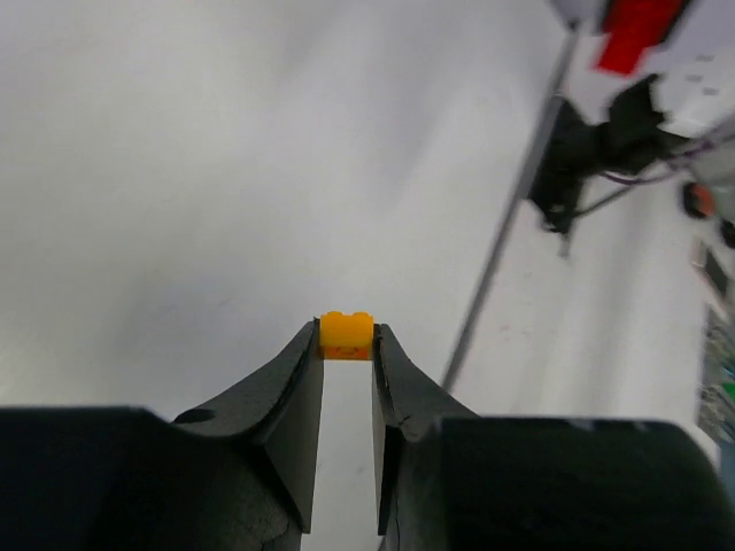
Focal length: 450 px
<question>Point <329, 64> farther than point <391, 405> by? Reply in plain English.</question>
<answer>Close to 0.334m.</answer>
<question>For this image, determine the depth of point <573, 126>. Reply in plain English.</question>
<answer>I'd say 0.555m.</answer>
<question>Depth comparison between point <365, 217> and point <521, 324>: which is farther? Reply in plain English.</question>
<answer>That would be point <521, 324>.</answer>
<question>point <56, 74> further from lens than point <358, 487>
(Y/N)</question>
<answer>Y.</answer>
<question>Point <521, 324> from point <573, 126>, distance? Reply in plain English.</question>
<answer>Best guess: 0.257m.</answer>
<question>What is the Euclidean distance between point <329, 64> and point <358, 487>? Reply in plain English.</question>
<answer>Just about 0.442m.</answer>
